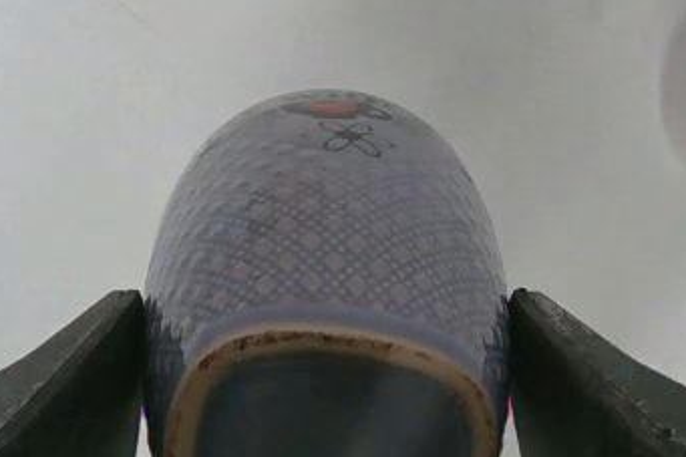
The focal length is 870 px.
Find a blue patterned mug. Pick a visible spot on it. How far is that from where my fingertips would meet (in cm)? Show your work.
Where the fingertips would meet: pixel (330, 306), depth ≈ 14.9 cm
Blue patterned mug: pixel (328, 313), depth ≈ 11.6 cm
Ahead = object depth - fingertip depth = 11.6 - 14.9 = -3.3 cm
Right of the fingertips ≈ 0.0 cm
Down from the fingertips ≈ -0.3 cm
Straight-line distance = √(ahead² + right² + down²) = √((-3.3)² + 0.0² + (-0.3)²) = 3.3 cm
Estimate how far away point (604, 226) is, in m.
0.348
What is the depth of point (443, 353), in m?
0.117
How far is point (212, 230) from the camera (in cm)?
13.2
